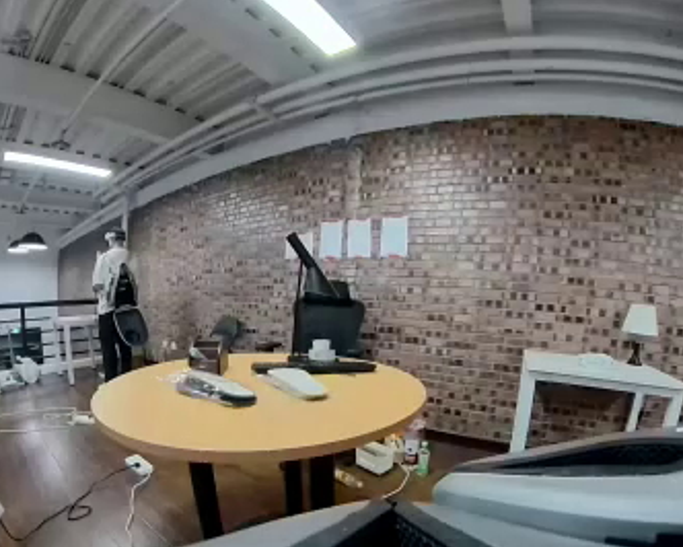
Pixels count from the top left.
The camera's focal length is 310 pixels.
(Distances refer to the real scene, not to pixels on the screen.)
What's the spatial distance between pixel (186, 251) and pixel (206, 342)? 10.0ft
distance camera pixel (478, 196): 6.7ft
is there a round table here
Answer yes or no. Yes
